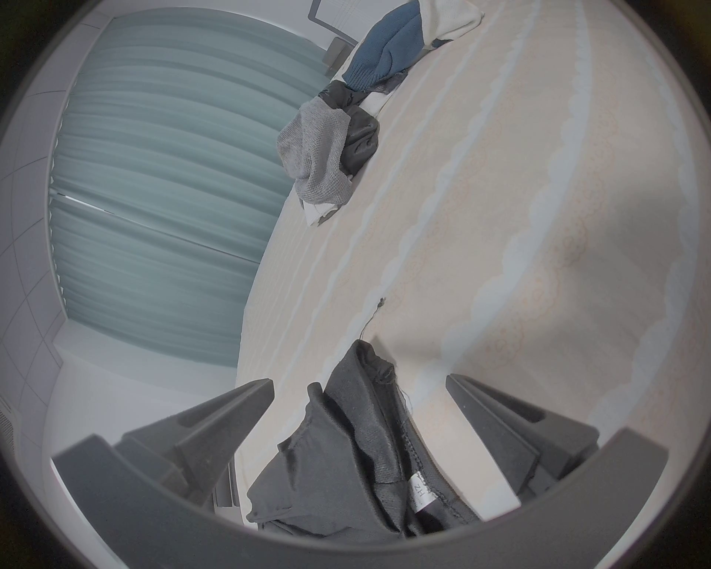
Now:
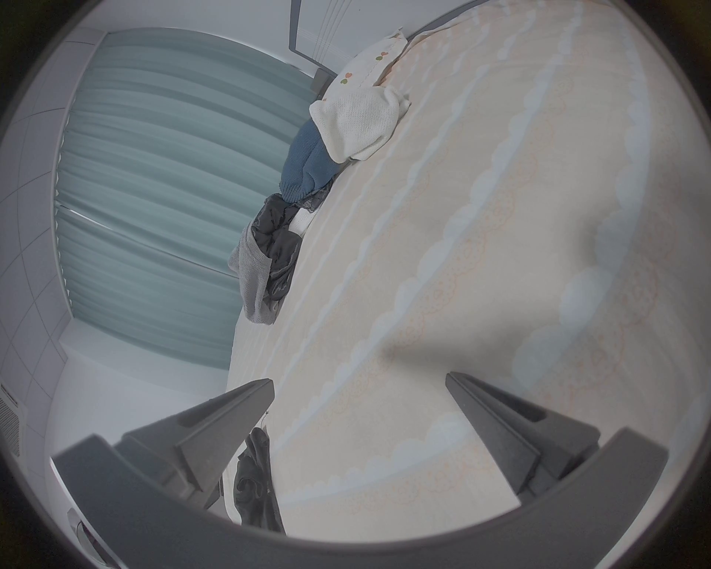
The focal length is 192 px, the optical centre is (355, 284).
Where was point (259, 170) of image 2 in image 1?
[271, 138]
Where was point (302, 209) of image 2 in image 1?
[374, 93]
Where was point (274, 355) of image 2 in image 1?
[373, 214]
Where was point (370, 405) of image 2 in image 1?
out of view
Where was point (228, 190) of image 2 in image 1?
[237, 160]
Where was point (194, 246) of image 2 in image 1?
[198, 224]
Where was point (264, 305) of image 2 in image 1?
[339, 169]
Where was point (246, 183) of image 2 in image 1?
[256, 152]
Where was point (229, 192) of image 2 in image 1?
[238, 162]
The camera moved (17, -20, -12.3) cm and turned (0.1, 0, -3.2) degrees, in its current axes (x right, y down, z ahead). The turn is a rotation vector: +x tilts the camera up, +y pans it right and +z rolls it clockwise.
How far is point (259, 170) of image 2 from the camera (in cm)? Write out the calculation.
In image 1: (271, 138)
Lens distortion: too large to triangulate
Depth by eye ≈ 116.0 cm
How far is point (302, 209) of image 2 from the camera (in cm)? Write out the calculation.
In image 1: (374, 93)
Lens distortion: too large to triangulate
Depth by eye ≈ 39.8 cm
